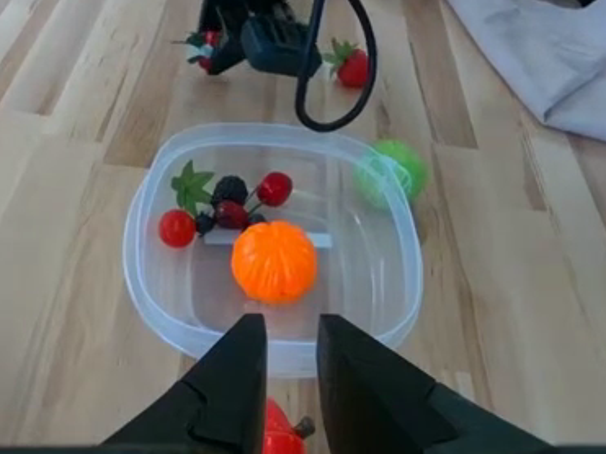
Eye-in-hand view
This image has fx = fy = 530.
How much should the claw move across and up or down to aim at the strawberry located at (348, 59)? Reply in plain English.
0.073 m to the right and 0.055 m up in the end effector's frame.
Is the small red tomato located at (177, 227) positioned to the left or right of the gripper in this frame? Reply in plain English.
Left for the small red tomato located at (177, 227).
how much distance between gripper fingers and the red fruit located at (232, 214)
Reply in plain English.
Approximately 0.250 m.
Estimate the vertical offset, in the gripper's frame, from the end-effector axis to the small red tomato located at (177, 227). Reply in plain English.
The up/down offset of the small red tomato located at (177, 227) from the tool axis, in the gripper's own frame, is 0.048 m down.
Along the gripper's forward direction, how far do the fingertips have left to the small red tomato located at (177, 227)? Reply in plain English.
0.231 m more.
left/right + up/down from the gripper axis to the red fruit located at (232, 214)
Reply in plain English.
Aligning the claw with the red fruit located at (232, 214) in gripper coordinates takes 0.024 m to the left and 0.043 m down.
